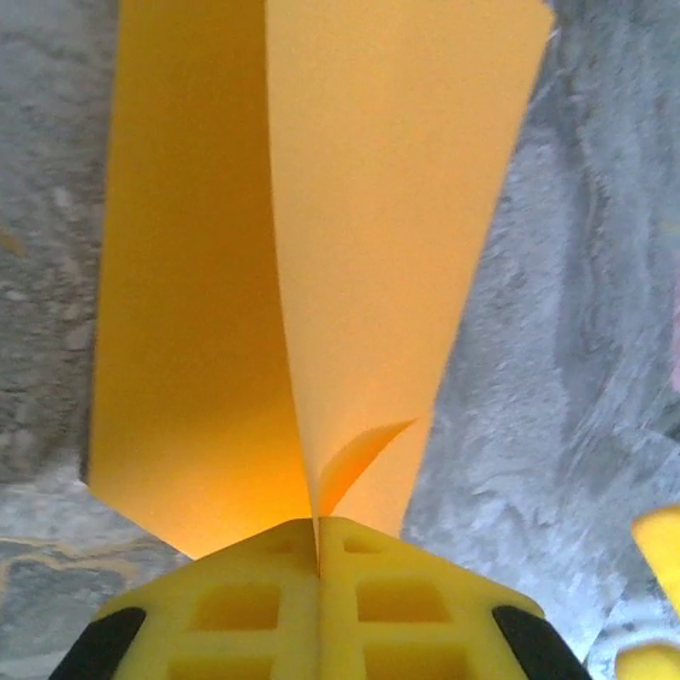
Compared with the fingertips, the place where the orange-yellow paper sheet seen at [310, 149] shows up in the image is higher.
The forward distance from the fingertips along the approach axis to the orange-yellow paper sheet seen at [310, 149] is 1.2 in.
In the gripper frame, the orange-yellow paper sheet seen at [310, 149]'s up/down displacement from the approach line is 2.4 in up.
